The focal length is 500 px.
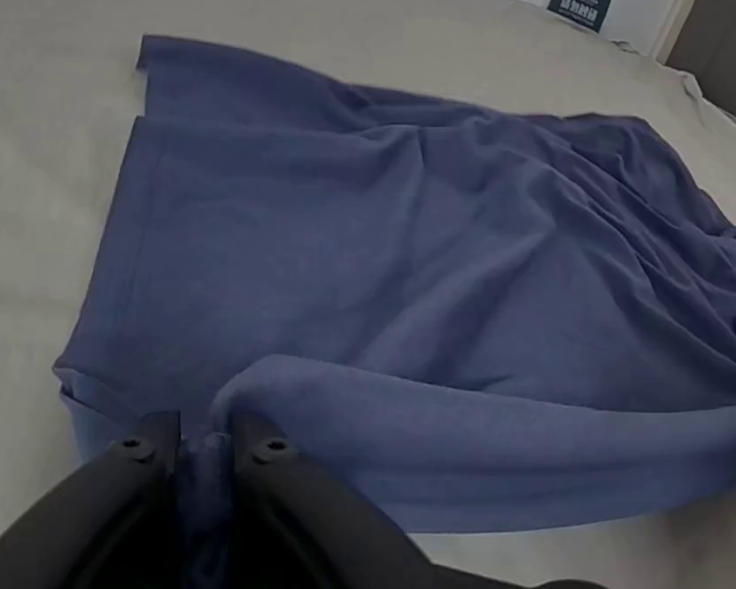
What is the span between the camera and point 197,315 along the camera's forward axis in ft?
0.670

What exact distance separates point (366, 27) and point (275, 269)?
1.327 feet

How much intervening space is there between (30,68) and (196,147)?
15.9 cm

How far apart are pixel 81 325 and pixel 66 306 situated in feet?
0.054

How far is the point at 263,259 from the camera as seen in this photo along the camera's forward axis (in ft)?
0.770

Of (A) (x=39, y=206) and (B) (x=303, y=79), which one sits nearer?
(A) (x=39, y=206)

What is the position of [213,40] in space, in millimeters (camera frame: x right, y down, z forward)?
(-125, -219, 378)

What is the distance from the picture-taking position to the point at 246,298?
0.219 metres

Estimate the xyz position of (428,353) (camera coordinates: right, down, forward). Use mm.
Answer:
(28, 27, 229)

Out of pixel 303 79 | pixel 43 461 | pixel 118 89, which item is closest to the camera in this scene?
pixel 43 461

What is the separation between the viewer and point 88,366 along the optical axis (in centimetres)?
17.1

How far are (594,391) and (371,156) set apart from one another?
18.5 centimetres

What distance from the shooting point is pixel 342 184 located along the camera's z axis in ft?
0.933

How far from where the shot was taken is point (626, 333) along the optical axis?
29.2 centimetres

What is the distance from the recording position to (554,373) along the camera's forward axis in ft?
0.833

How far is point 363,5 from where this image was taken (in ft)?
1.886

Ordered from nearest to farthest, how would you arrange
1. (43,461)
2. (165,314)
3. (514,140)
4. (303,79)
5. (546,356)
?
(43,461), (165,314), (546,356), (303,79), (514,140)

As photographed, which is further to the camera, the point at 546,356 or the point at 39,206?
the point at 546,356

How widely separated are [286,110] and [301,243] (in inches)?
4.69

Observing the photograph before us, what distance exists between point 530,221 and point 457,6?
0.605 m

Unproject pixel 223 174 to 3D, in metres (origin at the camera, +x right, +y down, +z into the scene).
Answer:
(-0.077, -0.064, 0.258)

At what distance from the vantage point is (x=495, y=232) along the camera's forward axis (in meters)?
0.297

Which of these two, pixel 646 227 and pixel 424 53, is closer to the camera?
pixel 646 227
